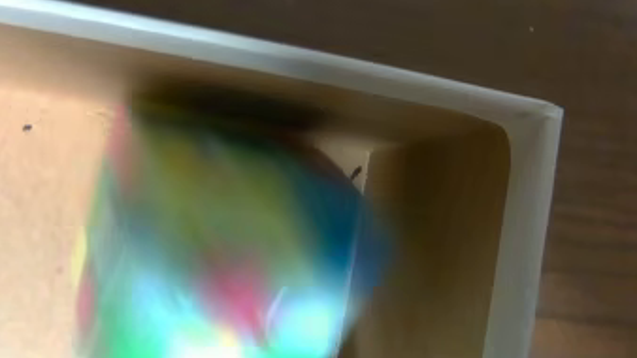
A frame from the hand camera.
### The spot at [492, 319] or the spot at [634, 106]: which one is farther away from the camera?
spot at [634, 106]

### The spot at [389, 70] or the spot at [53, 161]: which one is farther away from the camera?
spot at [53, 161]

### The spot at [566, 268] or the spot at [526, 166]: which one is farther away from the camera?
spot at [566, 268]

